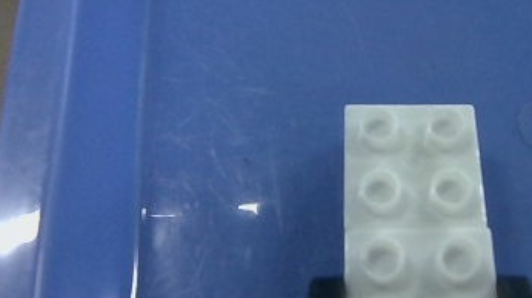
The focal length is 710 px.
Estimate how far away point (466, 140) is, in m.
0.169
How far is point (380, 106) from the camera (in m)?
0.174
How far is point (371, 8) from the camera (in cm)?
21.6
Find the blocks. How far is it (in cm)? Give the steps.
Position in the image: (417, 234)
Endpoints: (345, 252), (492, 252)
Size in the image = 492 - 345 = 147 px
Actual size ≈ 3.2 cm
Depth = focal length * actual size / size in the image = 710 * 3.2 / 147 = 15.5 cm
